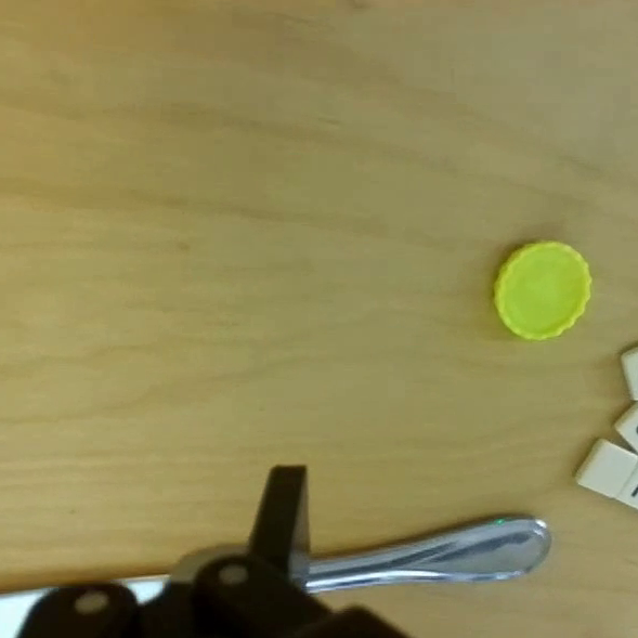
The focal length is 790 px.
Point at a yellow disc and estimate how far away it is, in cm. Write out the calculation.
Location: (546, 278)
Endpoints: (542, 242), (542, 339)
Apparent size = 339 - 242 = 97 px
Physical size: about 3.1 cm
Distance from the camera = focal length * physical size / apparent size = 790 * 3.1 / 97 = 25.2 cm
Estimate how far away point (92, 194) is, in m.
0.209
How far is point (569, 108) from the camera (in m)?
0.234
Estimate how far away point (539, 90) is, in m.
0.230
